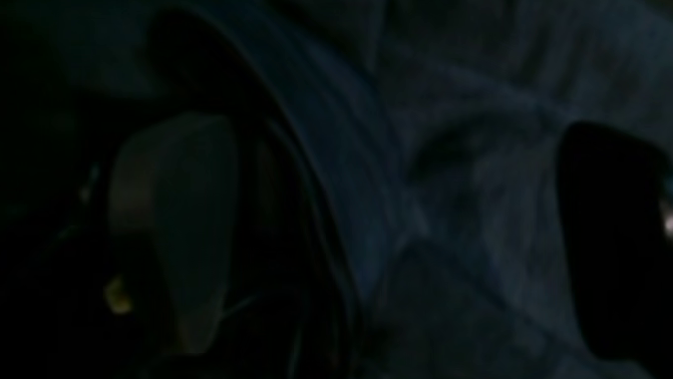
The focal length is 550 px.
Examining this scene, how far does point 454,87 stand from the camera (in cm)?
16.6

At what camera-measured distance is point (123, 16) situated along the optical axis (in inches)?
6.51

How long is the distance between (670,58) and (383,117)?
0.09 meters

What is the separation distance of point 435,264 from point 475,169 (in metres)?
0.03

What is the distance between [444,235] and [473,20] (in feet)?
0.22

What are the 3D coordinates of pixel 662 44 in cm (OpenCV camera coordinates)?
(10.1, -4.5, 16.0)

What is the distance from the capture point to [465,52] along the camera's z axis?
16.4 centimetres

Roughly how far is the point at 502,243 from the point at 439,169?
0.03 meters

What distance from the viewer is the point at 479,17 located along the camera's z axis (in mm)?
162

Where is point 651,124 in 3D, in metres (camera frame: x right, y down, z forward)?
(0.100, -0.021, 0.165)

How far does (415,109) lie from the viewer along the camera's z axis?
16.8 centimetres

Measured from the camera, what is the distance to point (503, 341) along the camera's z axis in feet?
0.59

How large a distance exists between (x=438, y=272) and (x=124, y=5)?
4.89 inches

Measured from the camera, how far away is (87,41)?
0.17 meters

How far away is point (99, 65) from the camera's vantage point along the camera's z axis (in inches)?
6.62

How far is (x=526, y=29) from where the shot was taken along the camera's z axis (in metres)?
0.16

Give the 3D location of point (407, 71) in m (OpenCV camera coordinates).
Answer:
(0.022, -0.036, 0.166)
